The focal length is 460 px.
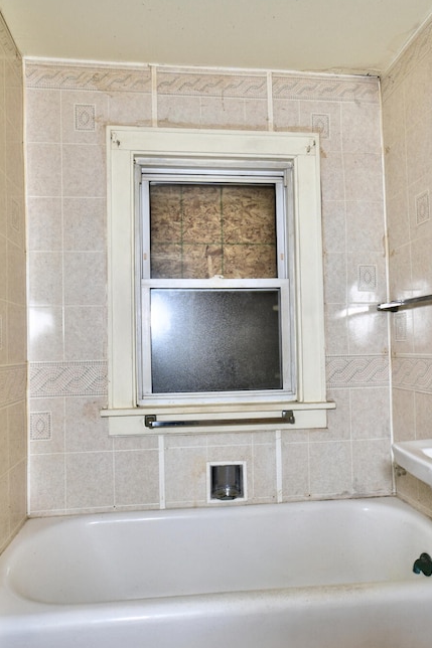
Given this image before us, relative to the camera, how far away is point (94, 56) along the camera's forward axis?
6.25ft

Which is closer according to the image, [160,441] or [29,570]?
[29,570]

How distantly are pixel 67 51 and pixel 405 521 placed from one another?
7.52 ft

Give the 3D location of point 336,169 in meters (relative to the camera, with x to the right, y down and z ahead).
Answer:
(0.54, -0.68, 2.06)

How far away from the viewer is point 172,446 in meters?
1.91

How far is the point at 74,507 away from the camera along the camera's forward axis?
1.84m

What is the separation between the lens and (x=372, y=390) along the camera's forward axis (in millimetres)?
2040

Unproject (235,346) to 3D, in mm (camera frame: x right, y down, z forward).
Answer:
(86, 104, 2066)

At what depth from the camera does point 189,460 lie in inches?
75.5

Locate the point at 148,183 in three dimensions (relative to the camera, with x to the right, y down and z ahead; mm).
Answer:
(-302, -625, 2054)

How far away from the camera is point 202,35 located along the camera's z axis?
179cm

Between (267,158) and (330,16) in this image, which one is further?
(267,158)

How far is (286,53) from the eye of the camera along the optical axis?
192 cm

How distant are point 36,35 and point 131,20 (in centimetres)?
38

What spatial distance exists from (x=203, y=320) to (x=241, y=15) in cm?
117

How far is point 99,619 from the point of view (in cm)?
113

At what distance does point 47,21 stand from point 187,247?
0.97 meters

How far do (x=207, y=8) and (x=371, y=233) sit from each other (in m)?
1.10

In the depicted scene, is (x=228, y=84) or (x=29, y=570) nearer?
(x=29, y=570)

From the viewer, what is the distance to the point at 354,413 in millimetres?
2020

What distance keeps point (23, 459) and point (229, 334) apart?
997 millimetres
